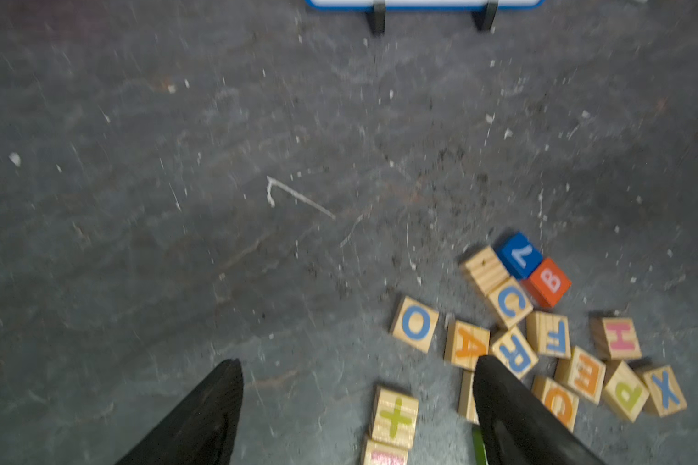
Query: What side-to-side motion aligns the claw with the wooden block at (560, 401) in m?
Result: 0.16 meters right.
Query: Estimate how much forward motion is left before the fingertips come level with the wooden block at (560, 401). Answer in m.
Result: 0.09 meters.
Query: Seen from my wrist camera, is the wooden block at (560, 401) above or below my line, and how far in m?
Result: 0.15 meters down.
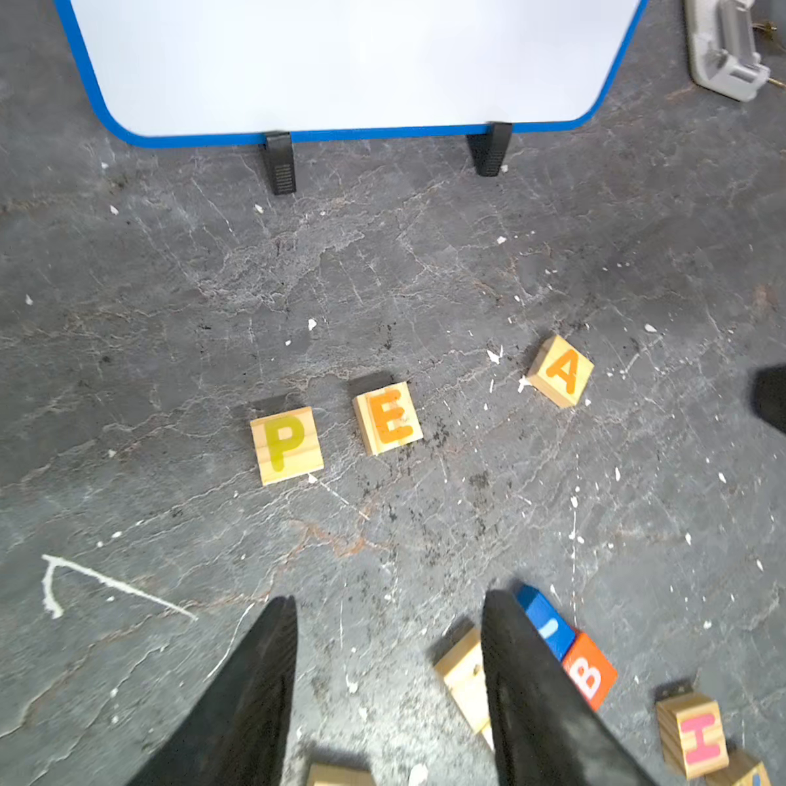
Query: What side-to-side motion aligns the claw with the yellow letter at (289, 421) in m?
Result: 0.05 meters left.
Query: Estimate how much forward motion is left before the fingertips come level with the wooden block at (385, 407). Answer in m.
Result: 0.13 meters.
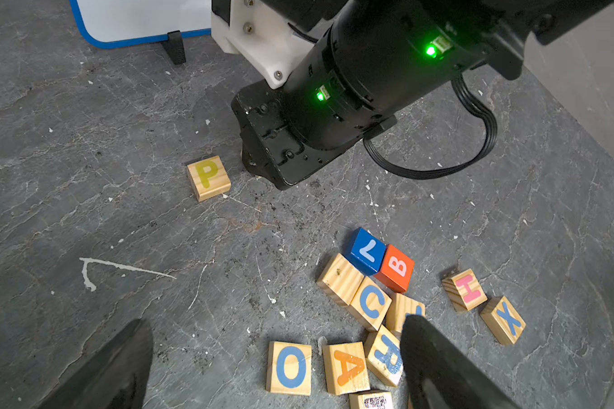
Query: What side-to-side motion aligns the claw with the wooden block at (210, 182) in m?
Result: 0.06 meters left.
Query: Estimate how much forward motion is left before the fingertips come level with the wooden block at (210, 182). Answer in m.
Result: 0.17 meters.
